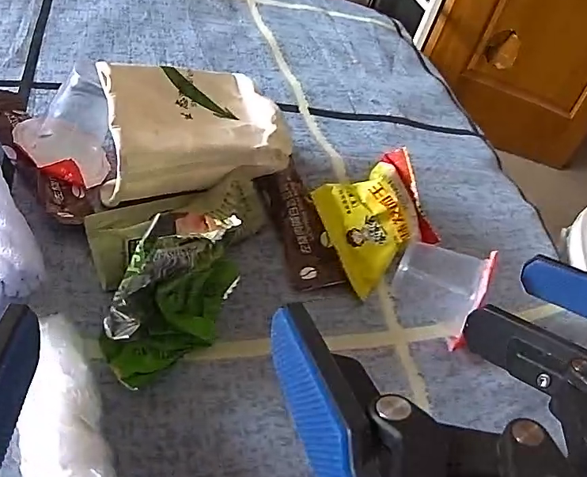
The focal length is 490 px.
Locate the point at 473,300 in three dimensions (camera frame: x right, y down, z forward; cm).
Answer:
(7.7, 2.7, 19.4)

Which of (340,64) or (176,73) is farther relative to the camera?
(340,64)

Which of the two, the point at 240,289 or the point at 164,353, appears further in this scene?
the point at 240,289

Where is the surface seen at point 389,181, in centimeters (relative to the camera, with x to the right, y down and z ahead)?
(4.5, -2.5, 22.1)

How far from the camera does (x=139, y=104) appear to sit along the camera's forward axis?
0.173 m

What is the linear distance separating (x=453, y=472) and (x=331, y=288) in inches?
5.56

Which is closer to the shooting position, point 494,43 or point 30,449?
point 30,449

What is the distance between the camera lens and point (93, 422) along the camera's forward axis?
12.3 centimetres

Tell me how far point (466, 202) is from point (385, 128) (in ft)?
0.239

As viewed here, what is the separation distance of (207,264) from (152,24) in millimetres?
231

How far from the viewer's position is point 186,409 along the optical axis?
158mm

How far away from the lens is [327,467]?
80 mm

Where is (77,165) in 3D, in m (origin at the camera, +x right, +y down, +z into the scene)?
(-0.090, -0.030, 0.189)

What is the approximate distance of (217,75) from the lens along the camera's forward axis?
20.9 cm

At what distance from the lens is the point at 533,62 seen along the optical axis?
1.284 m

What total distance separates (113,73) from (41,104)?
0.278ft

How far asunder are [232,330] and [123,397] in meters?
0.050

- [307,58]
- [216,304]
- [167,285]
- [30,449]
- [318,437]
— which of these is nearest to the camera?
[318,437]

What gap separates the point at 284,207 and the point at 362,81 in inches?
6.62

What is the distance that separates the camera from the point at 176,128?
0.181 metres

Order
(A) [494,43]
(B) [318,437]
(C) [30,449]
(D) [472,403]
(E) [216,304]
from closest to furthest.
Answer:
(B) [318,437] < (C) [30,449] < (E) [216,304] < (D) [472,403] < (A) [494,43]

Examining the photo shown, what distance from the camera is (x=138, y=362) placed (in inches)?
6.10

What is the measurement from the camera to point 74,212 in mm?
178
